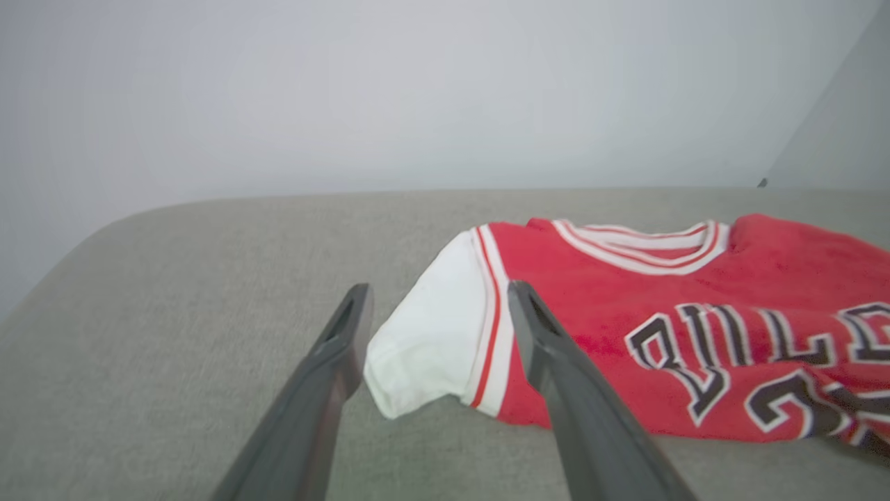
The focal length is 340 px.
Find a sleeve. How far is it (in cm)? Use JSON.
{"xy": [425, 343], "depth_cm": 20.5}
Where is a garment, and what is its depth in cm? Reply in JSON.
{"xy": [727, 378], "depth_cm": 18.2}
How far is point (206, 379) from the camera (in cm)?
20.6
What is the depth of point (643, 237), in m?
0.31
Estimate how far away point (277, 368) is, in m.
0.21
